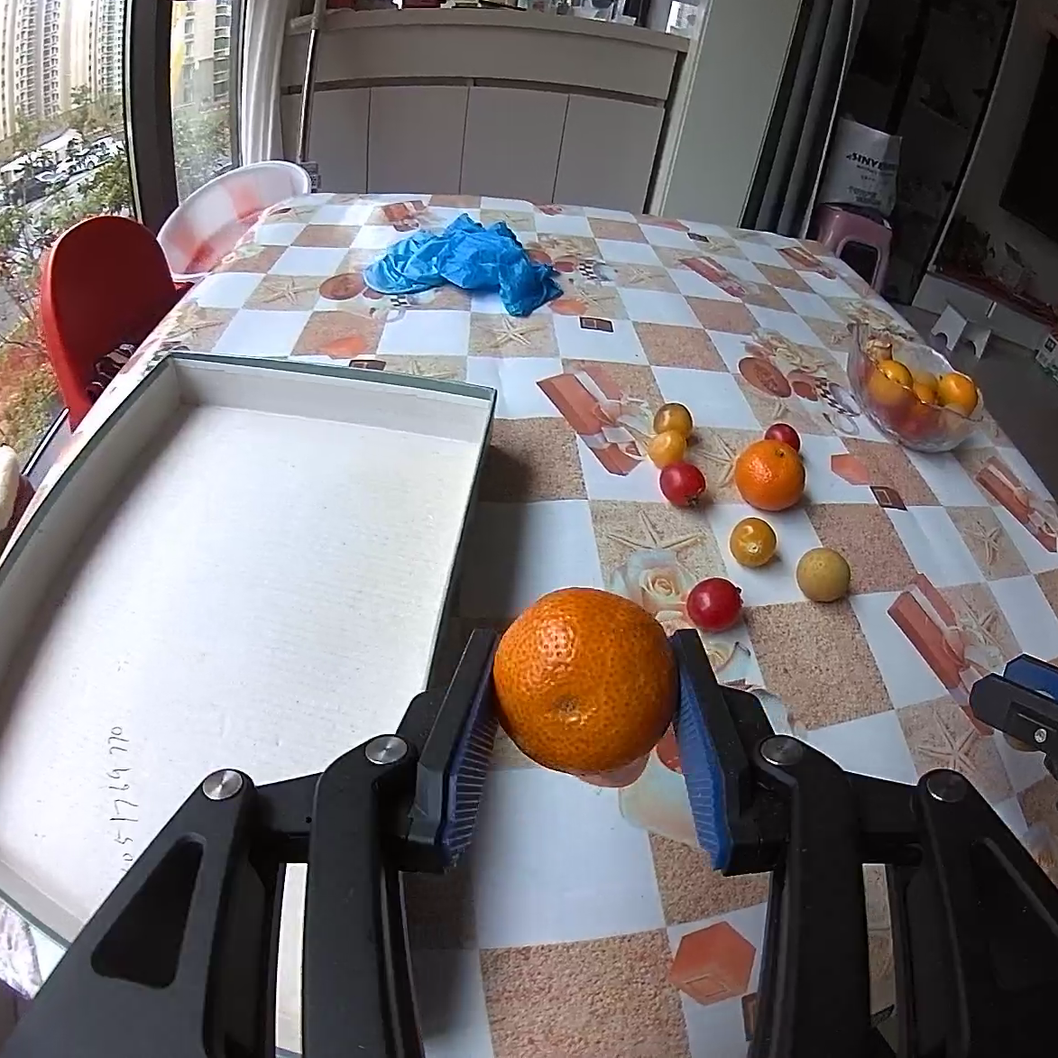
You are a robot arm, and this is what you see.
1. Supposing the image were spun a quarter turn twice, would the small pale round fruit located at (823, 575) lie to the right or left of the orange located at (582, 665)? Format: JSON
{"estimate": "left"}
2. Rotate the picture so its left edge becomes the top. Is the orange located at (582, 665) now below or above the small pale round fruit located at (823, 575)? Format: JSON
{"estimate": "above"}
